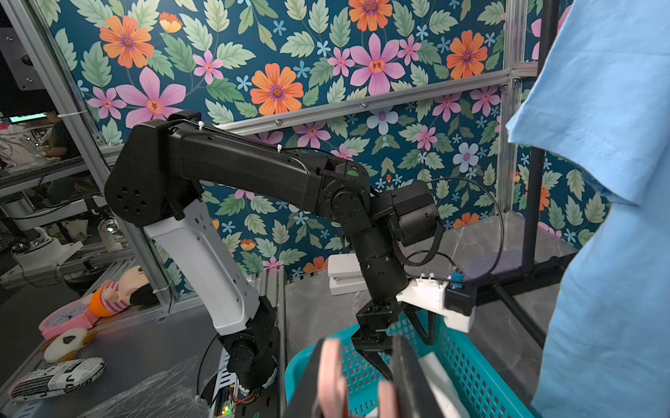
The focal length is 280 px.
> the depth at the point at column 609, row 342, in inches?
9.7 inches.
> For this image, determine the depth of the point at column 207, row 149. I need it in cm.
32.4 centimeters.
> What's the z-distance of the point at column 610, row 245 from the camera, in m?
0.214 meters.
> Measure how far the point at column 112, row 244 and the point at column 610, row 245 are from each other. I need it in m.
1.358 meters.
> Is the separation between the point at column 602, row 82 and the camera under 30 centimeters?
Yes.
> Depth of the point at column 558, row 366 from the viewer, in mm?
300 millimeters.
